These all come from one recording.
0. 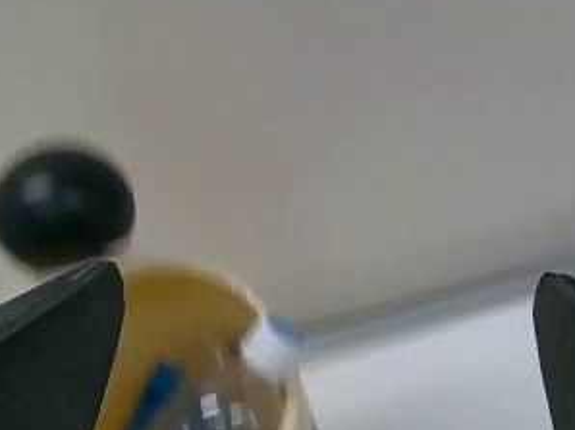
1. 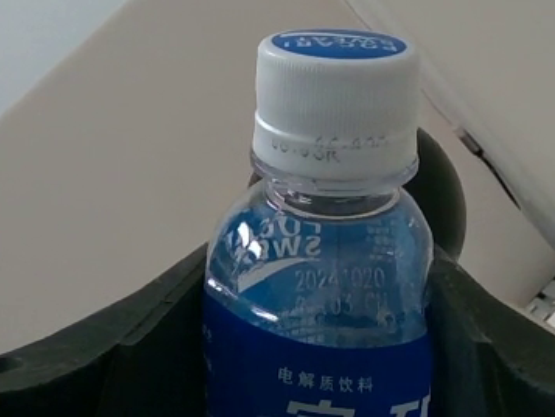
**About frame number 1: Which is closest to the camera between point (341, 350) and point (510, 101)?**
Point (341, 350) is closest.

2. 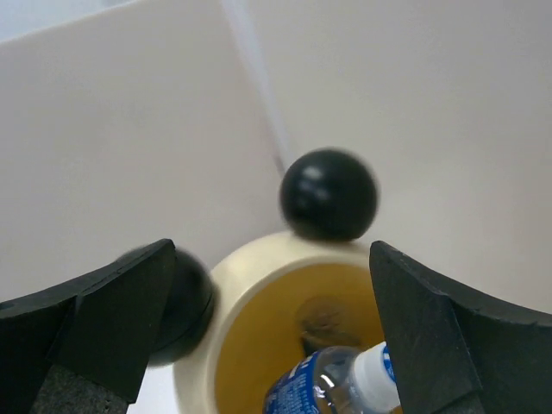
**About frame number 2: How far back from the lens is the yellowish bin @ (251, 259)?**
About 23.2 cm from the camera.

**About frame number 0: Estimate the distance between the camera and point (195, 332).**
Approximately 45.8 cm.

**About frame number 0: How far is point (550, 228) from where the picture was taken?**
I'd say 76.7 cm.

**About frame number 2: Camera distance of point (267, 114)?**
The depth is 68.7 cm.

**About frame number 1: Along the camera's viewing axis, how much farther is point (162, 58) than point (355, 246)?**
About 54.1 cm further away.

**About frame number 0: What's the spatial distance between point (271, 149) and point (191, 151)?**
That's roughly 6.7 cm.

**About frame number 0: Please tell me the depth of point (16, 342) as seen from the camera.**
Maybe 11.0 cm.

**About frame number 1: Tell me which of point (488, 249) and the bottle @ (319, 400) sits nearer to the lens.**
the bottle @ (319, 400)

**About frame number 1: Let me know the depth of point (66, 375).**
About 7.3 cm.

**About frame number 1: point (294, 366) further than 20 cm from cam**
no

